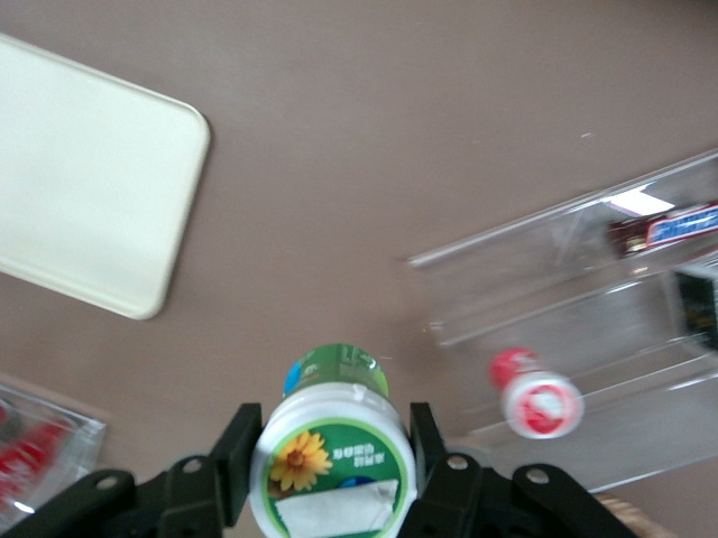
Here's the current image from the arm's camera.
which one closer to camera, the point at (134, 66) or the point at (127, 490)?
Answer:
the point at (127, 490)
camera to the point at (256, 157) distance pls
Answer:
50.3 cm
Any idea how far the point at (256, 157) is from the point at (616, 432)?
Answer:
55.2 cm
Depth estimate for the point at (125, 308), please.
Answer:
53.6 cm
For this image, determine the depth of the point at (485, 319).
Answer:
52.0 cm
